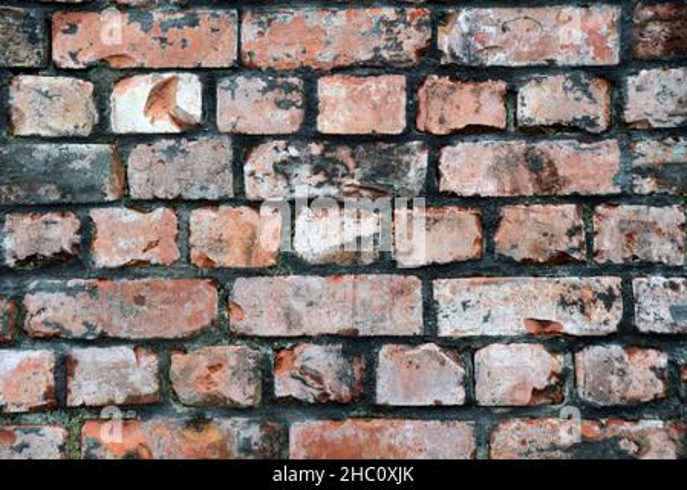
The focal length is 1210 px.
1. Longest side of the weathered brick at (182, 440) — how long?
~23 cm
